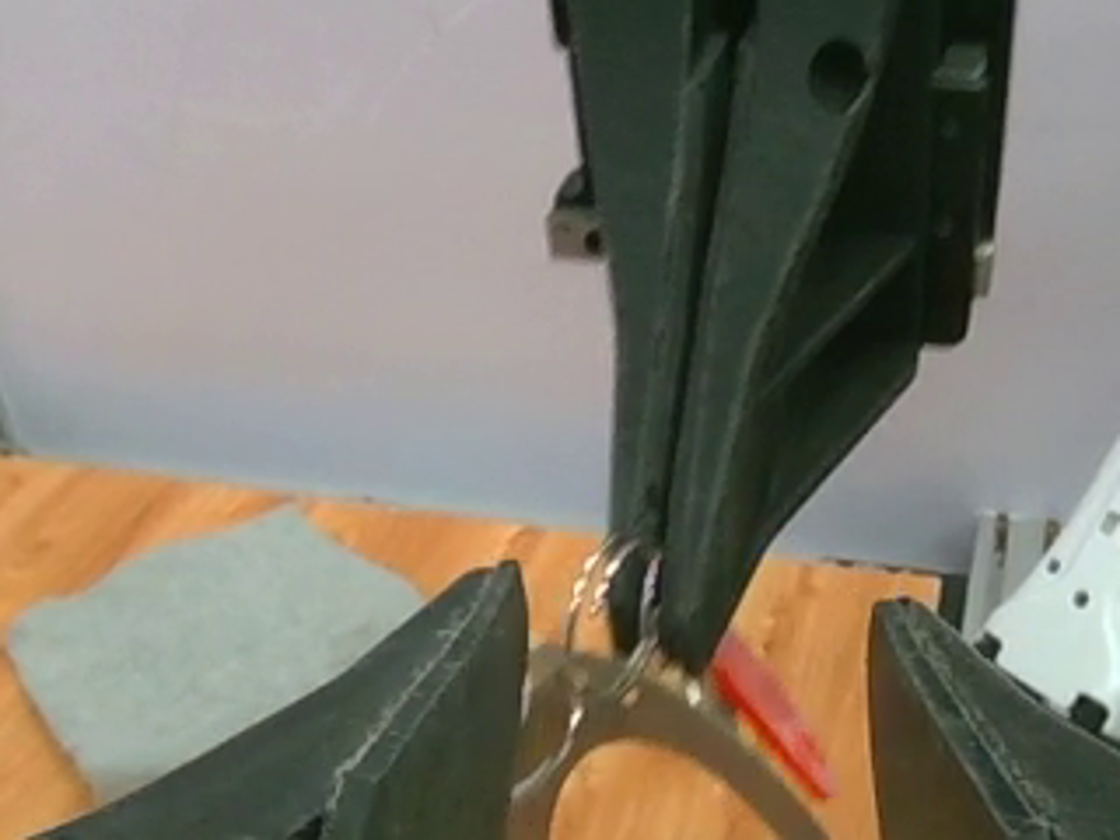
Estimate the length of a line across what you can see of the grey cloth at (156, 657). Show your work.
True span: about 18.8 cm
Endpoints: (46, 719), (352, 549)
Apparent span = sqrt((352 - 46)^2 + (719 - 549)^2) = 350 px
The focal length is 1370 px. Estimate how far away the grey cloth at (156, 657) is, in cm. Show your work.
Depth = focal length * true span / apparent span = 1370 * 18.8 / 350 = 73.6 cm
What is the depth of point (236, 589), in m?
0.78
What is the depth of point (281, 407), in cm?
93.6
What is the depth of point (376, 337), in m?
0.89
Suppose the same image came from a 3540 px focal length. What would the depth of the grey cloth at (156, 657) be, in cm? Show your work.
Depth = focal length * true span / apparent span = 3540 * 18.8 / 350 = 190.1 cm
